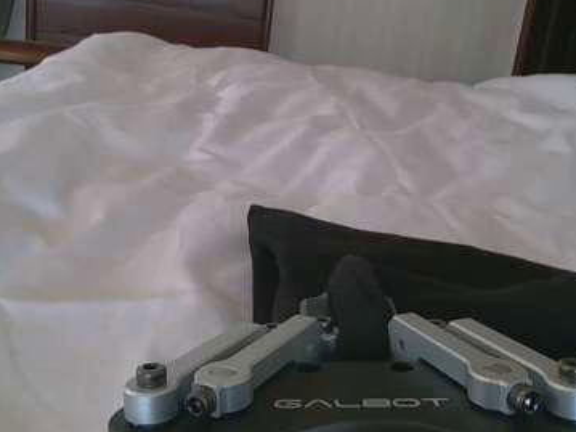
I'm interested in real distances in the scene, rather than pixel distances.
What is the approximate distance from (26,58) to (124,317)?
1455 mm

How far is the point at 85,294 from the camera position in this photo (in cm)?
34.3

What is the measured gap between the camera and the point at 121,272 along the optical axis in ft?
1.210

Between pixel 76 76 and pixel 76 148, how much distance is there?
319mm

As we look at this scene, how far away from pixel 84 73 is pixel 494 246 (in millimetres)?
630

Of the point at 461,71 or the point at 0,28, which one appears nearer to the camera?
the point at 0,28

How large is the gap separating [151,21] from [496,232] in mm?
2765

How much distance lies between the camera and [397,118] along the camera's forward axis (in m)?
0.994

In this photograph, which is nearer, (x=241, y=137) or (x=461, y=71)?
(x=241, y=137)

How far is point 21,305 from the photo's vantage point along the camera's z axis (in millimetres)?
323

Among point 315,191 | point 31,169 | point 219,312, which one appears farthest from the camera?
point 315,191

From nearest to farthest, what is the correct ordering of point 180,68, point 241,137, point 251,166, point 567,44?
point 251,166 < point 241,137 < point 180,68 < point 567,44

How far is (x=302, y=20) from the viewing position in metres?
3.540

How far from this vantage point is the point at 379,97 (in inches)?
45.64

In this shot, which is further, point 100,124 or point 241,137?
point 241,137

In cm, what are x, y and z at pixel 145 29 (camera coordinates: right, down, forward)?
(-68.5, -89.5, 299.6)

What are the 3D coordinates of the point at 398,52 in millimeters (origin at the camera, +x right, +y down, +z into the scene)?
(656, -970, 3669)

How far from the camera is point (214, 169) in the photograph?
61.3 centimetres

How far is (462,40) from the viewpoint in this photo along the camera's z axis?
3.692 metres

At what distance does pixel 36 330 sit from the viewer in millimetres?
307

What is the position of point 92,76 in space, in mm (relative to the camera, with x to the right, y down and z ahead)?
(-271, -194, 873)

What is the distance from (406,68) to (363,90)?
2.627 metres

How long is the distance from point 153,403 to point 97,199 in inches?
14.38
